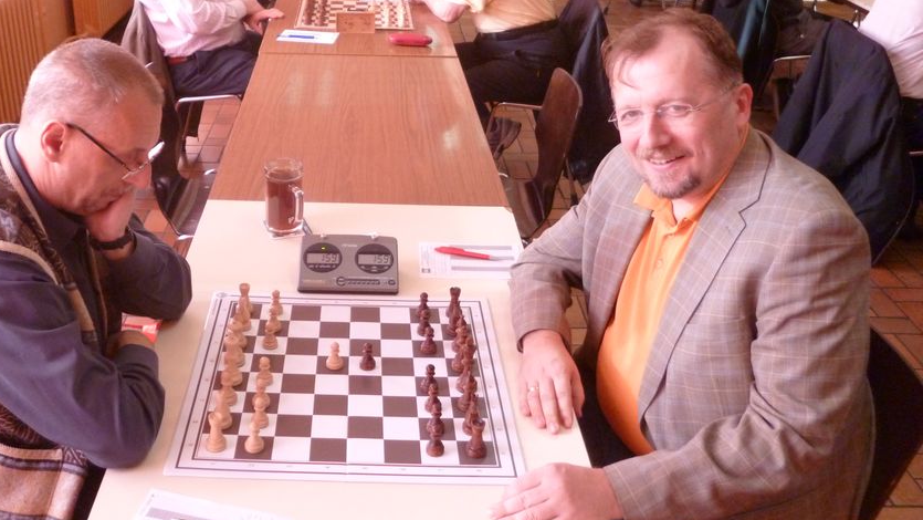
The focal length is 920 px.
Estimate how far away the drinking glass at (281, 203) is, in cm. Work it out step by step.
Edges: (282, 159), (284, 236)
Real size ≈ 16.8 cm
Size in the image = sqrt((284 - 282)^2 + (236 - 159)^2) = 77 px
Distance from the camera = focal length * real size / size in the image = 920 * 16.8 / 77 = 200.7 cm
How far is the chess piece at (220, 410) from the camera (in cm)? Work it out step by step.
Edges: (213, 391), (231, 426)
Real size ≈ 6.0 cm
Size in the image = sqrt((231 - 213)^2 + (426 - 391)^2) = 39 px
Distance from the camera = focal length * real size / size in the image = 920 * 6.0 / 39 = 141.5 cm
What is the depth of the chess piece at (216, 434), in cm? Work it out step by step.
Edges: (216, 410), (216, 453)
Real size ≈ 6.4 cm
Size in the image = 453 - 410 = 43 px
Distance from the camera = focal length * real size / size in the image = 920 * 6.4 / 43 = 136.9 cm
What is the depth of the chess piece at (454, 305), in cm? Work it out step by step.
Edges: (456, 286), (452, 323)
Real size ≈ 7.1 cm
Size in the image = sqrt((456 - 452)^2 + (323 - 286)^2) = 37 px
Distance from the camera = focal length * real size / size in the image = 920 * 7.1 / 37 = 176.5 cm
